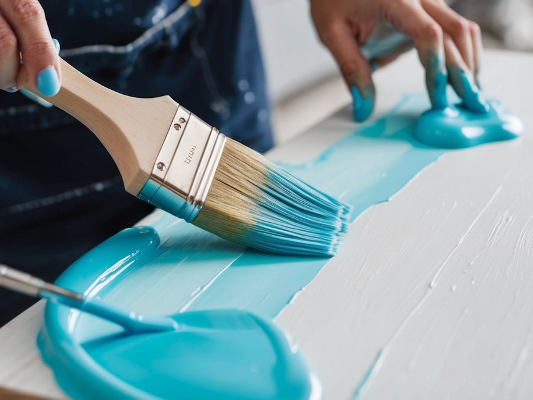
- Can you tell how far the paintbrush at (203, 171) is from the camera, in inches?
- 22.2 in
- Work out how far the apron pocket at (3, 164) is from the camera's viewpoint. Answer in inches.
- 26.9 in
